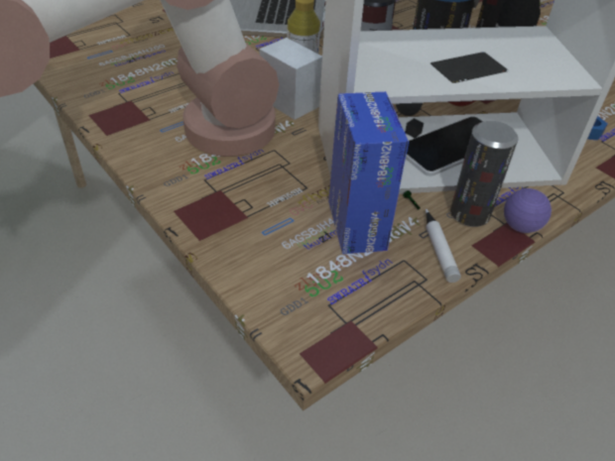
Query: How far back from the lens is the ball located at (527, 210)? I need it in m. Tell me briefly.
Result: 0.735 m.
Query: Out of the card located at (468, 66) and the box located at (366, 171), which is closer in? Answer in a sentence.
Result: The box is in front.
Query: What depth does the camera see the cube located at (414, 128) at? I need it in m. Tell me briefly.
Result: Estimated at 0.889 m.
Query: Which object, pixel (180, 185) or pixel (420, 106), has more distance to the camera? Tell me briefly.
Result: Looks like pixel (420, 106).
Query: What's the distance from my viewpoint to pixel (281, 69)? I need it in m. Answer in a sentence.
Result: I'd estimate 0.900 m.
Query: I want to know how far pixel (525, 10) is from the camera. I need it in m. Tell me briefly.
Result: Roughly 0.905 m from the viewpoint.
Query: What is the distance between the camera and pixel (414, 169)? I need it in m. Tell me briefly.
Result: 0.845 m from the camera.
